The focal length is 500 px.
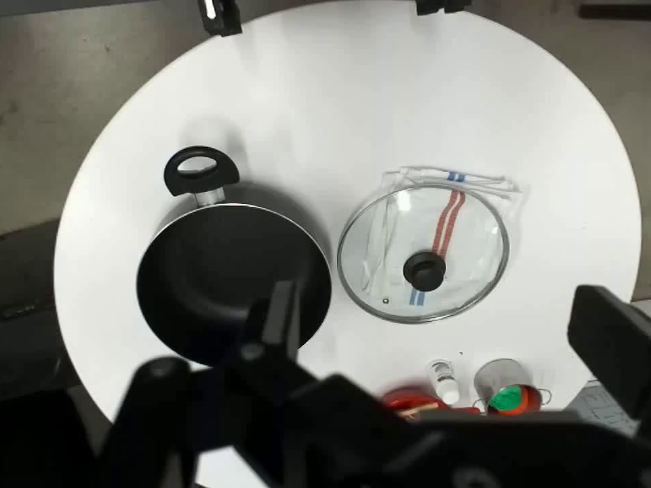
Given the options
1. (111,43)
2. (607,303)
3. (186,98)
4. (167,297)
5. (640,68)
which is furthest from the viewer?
(640,68)

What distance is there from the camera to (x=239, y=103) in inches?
24.92

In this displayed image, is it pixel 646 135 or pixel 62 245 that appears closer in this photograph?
pixel 62 245

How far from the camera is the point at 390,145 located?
2.199ft

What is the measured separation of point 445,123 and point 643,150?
118.7cm

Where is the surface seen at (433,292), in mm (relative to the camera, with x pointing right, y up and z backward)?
(168, -75, -767)

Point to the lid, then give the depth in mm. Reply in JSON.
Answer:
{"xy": [447, 224], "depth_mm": 707}

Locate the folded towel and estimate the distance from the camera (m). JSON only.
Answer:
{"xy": [403, 178], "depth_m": 0.689}

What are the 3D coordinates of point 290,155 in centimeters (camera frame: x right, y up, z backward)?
(-4.6, 11.9, -66.9)

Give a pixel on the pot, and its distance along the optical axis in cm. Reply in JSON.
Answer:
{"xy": [224, 257], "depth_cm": 72.9}

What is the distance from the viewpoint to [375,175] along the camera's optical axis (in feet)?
2.260

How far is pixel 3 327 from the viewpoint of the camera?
3.409 ft

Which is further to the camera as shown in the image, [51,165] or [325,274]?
[51,165]

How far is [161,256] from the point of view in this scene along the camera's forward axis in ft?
2.219

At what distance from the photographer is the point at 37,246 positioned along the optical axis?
50.88 inches

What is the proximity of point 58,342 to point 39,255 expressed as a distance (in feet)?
0.841

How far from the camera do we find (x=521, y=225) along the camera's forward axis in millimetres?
734

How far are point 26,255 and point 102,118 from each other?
396 millimetres

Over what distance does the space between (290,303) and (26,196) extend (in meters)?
1.504

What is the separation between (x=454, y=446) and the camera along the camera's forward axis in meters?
0.079
